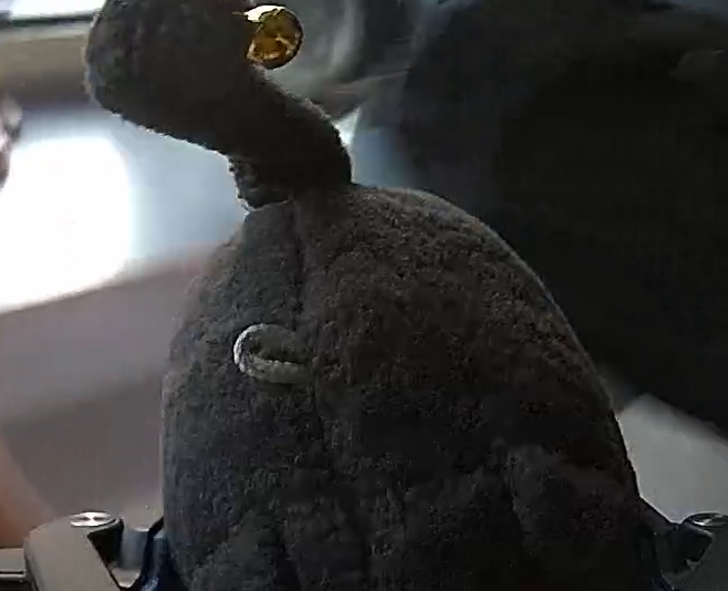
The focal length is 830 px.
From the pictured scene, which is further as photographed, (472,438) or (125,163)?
(125,163)

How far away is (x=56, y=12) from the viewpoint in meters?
2.151

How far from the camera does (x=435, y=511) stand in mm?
95

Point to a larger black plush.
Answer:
(638, 215)

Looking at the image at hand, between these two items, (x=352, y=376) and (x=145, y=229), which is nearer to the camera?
(x=352, y=376)

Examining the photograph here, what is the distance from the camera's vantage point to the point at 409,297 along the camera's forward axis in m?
0.102

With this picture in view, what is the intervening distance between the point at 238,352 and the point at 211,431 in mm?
10

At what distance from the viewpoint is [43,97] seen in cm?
215.4

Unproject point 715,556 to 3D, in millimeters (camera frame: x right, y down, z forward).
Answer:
(41, 31, 88)

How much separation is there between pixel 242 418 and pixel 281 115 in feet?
0.127

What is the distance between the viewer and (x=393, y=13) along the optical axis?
1750mm

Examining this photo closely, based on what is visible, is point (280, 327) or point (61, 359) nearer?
point (280, 327)

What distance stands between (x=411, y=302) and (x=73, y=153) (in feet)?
6.590

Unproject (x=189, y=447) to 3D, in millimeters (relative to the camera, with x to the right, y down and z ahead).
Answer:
(-22, 19, 102)

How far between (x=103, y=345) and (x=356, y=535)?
13.38 inches

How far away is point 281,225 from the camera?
10.9 centimetres

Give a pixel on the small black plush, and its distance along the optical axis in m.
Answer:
[395,436], 0.097 m

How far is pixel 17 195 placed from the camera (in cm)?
171.6

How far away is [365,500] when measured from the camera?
0.316 ft
